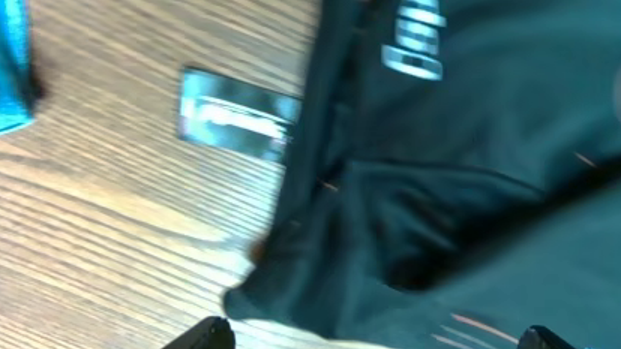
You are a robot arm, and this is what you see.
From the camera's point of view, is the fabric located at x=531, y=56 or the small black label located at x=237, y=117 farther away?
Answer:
small black label
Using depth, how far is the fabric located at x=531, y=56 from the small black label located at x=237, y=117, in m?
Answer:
0.111
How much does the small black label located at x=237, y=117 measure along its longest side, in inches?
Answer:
1.8
